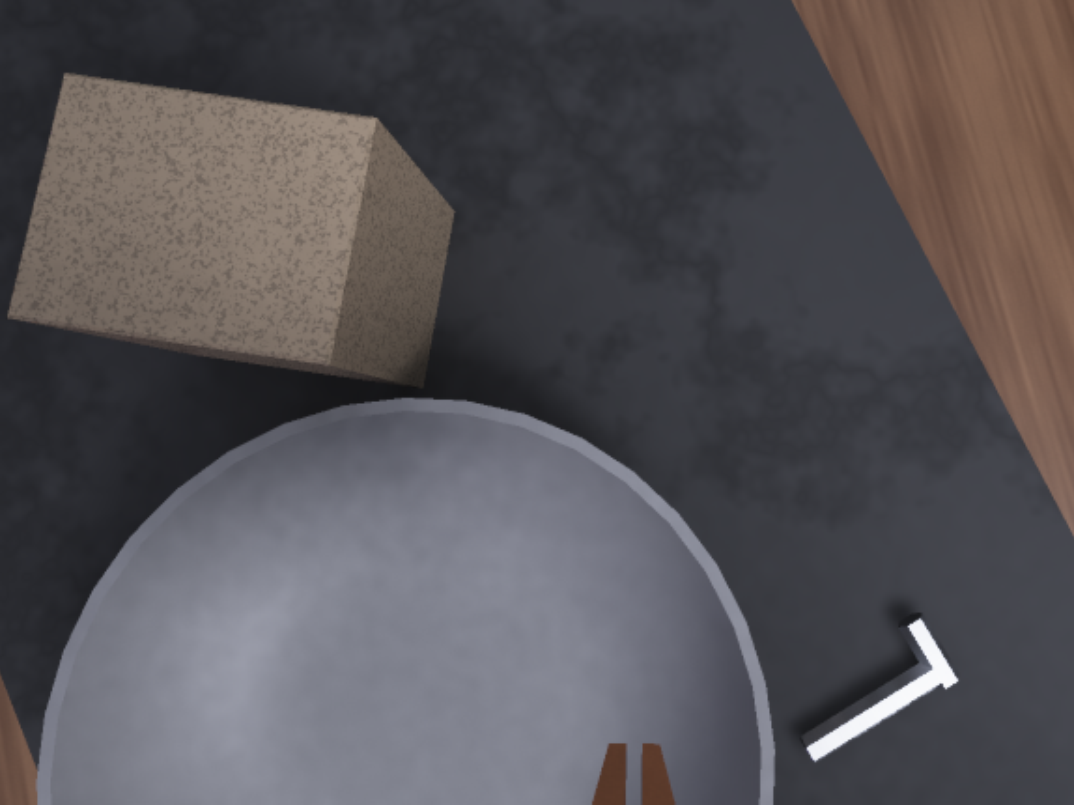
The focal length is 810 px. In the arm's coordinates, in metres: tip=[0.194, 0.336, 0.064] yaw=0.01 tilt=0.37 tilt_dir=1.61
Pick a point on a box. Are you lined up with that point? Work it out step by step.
Box: pixel (234, 232)
Spot straight below the gripper: (639, 644)
Error right in the image ≈ -0.079 m
Error up in the image ≈ 0.092 m
Image right, in the arm's axes = (cos(yaw), sin(yaw)) = (cos(0.01), sin(0.01)) = (1.000, 0.010)
Image up, in the arm's axes = (-sin(yaw), cos(yaw)) = (-0.010, 1.000)
Move = error right * image right + error up * image up = -0.079 * (1.000, 0.010) + 0.092 * (-0.010, 1.000) = (-0.080, 0.091) m
New position = tip + move = (0.194, 0.336) + (-0.080, 0.091) = (0.114, 0.427) m
Distance to move = sqrt((-0.080)^2 + 0.091^2) = 0.121 m
Lined up (within 0.02 m)? 0.121 >= 0.02, so no
